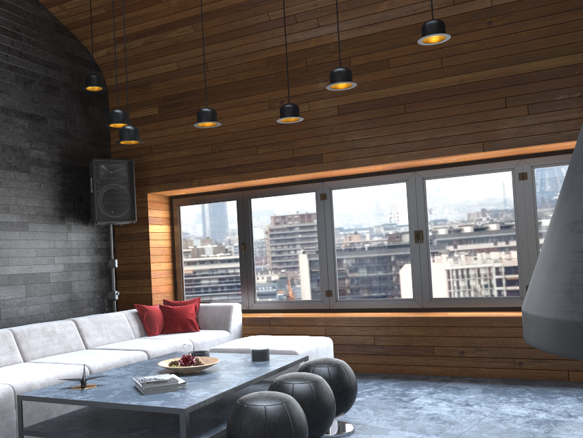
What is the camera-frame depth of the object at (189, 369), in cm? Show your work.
Edge pixels: (158, 365), (219, 361)
Actual size across the line of sight ≈ 39.3 cm
Size in pixels = √((219 − 158)² + (365 − 361)²) = 61 px
Focal length ≈ 610 px
Distance = focal length × actual size ÷ size in pixels = 610 × 39.3 ÷ 61 = 393.0 cm
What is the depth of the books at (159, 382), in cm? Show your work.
Edge pixels: (136, 386), (184, 380)
Actual size across the line of sight ≈ 27.0 cm
Size in pixels = √((184 − 136)² + (386 − 380)²) = 48 px
Distance = focal length × actual size ÷ size in pixels = 610 × 27.0 ÷ 48 = 343.1 cm
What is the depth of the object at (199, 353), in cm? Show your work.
Edge pixels: (189, 353), (209, 353)
Actual size across the line of sight ≈ 15.1 cm
Size in pixels = 209 − 189 = 20 px
Distance = focal length × actual size ÷ size in pixels = 610 × 15.1 ÷ 20 = 460.6 cm
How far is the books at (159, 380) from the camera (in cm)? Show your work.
Edge pixels: (134, 383), (181, 378)
Actual size across the line of sight ≈ 26.1 cm
Size in pixels = √((181 − 134)² + (383 − 378)²) = 47 px
Distance = focal length × actual size ÷ size in pixels = 610 × 26.1 ÷ 47 = 338.7 cm
